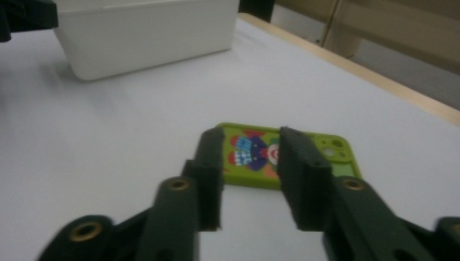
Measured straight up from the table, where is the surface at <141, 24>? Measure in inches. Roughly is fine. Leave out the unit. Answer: 3
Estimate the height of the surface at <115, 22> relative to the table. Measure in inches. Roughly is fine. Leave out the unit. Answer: 3
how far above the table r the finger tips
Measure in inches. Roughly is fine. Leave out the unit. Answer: 4
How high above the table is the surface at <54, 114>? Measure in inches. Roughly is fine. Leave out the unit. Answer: 0
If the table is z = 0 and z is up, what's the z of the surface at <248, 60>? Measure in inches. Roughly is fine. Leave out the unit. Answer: 0
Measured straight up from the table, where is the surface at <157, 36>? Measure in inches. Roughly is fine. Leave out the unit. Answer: 2
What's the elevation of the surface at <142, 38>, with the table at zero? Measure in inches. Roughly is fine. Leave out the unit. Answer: 2
